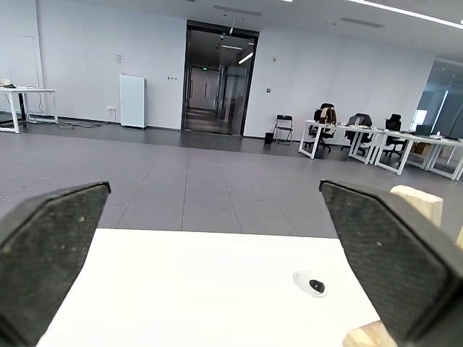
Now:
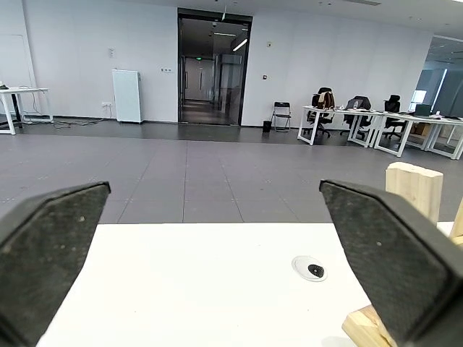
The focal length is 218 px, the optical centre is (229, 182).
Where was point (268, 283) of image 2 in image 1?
[269, 296]
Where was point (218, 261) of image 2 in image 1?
[219, 271]
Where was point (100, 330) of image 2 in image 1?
[101, 336]
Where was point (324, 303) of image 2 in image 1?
[325, 319]
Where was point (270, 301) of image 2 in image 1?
[271, 315]
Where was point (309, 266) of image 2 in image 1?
[311, 281]
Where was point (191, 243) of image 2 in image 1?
[193, 252]
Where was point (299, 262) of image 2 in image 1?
[300, 276]
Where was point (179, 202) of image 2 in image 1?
[179, 208]
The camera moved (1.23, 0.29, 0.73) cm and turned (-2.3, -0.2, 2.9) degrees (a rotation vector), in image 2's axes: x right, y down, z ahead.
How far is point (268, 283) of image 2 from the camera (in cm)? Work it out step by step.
Match in image 1: (269, 296)
Lens distortion: small
Without the rotation = (269, 296) rotated by (2.3, 0.2, -2.9) degrees = (274, 283)
Disparity in x = 274 - 268 = 6 px, too small to triangulate
Depth by eye ~ 36.4 cm
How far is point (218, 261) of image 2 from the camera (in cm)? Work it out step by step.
Match in image 1: (219, 271)
Lens distortion: small
Without the rotation = (219, 271) rotated by (2.3, 0.2, -2.9) degrees = (224, 261)
Disparity in x = 224 - 218 = 6 px, too small to triangulate
Depth by eye ~ 40.0 cm
